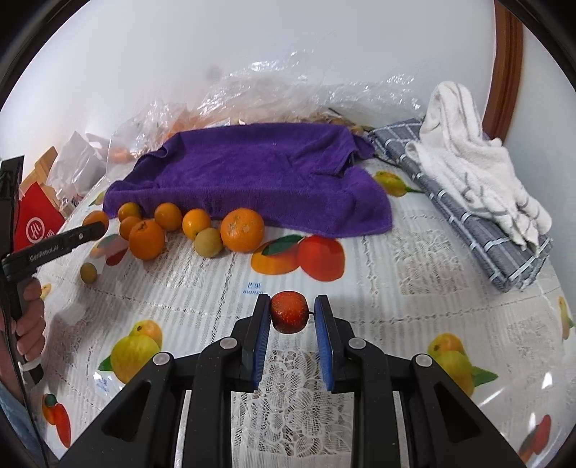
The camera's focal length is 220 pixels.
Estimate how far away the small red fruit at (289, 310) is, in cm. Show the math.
True size: about 2.3 cm
Endpoints: (289, 290), (290, 333)
Size in pixels = sqrt((290 - 289)^2 + (333 - 290)^2) = 43 px
Distance = focal length * true size / size in pixels = 220 * 2.3 / 43 = 11.8 cm
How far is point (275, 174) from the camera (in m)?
0.280
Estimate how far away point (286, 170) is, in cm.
28.2
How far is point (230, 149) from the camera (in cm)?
34.6
